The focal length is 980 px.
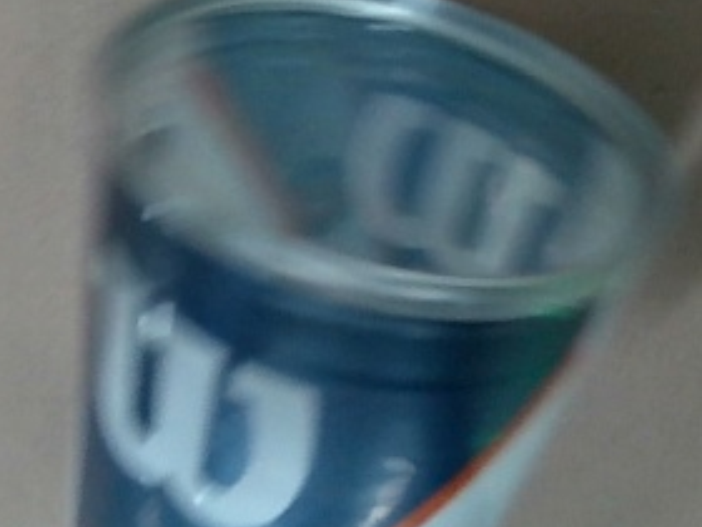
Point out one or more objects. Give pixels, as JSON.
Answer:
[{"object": "clear tennis ball tube", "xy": [327, 440]}]

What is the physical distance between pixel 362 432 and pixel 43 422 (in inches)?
5.60

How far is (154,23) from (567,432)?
11.3cm

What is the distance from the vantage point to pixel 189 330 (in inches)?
4.33

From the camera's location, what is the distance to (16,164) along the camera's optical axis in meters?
0.188

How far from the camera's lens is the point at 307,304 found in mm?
104

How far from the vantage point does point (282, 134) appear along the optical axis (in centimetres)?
12.9

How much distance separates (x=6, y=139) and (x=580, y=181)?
11.0 cm

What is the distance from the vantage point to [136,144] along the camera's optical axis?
4.49 inches

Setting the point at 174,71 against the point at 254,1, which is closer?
the point at 174,71

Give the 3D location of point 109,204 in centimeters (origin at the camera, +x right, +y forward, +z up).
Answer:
(-2.9, 11.2, 0.7)

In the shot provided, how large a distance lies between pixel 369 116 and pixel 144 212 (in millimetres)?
43

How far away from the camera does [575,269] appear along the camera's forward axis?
0.120m

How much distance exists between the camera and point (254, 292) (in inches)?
4.09

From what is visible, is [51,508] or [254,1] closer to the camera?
[254,1]

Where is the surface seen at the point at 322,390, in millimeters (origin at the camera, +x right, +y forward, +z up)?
(-3, 110, -14)

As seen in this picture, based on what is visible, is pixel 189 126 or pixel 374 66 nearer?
pixel 189 126

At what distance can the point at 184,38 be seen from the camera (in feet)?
0.535
